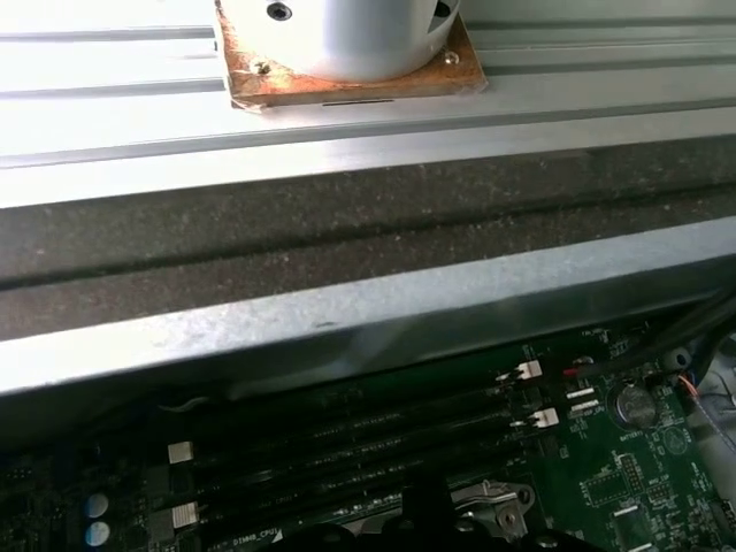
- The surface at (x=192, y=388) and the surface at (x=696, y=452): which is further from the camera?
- the surface at (x=696, y=452)
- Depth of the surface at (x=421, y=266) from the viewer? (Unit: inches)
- 2.1 inches
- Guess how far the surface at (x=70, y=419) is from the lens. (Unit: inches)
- 5.5 inches
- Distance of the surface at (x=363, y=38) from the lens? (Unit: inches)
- 9.7 inches
